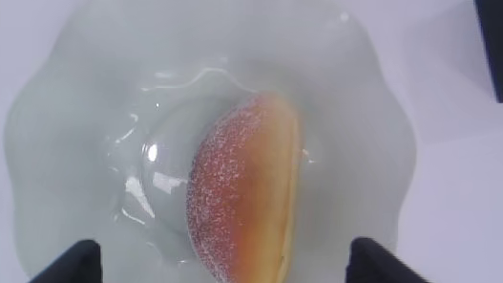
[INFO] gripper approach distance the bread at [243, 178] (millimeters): 118
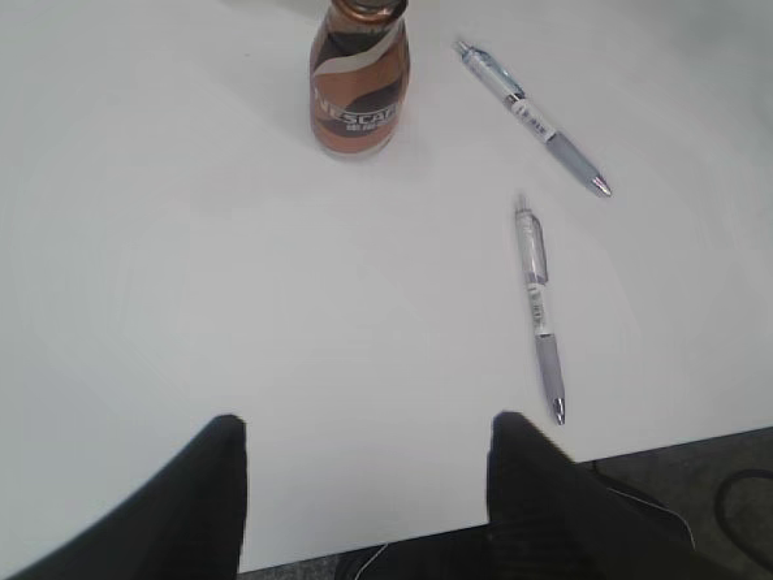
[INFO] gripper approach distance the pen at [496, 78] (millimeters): 364
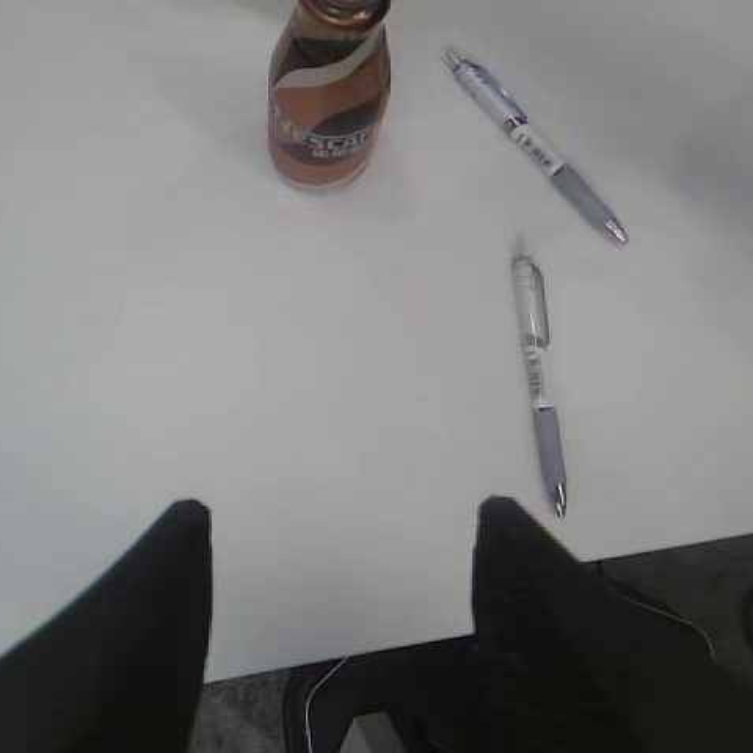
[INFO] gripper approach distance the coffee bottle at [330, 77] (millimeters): 245
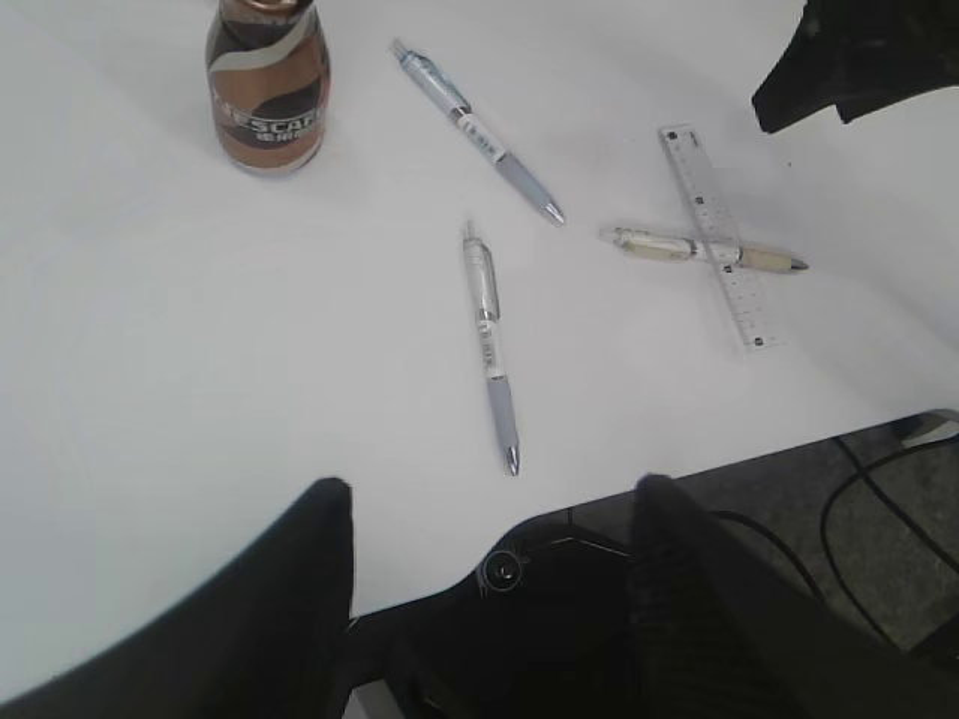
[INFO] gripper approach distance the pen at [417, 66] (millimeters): 372
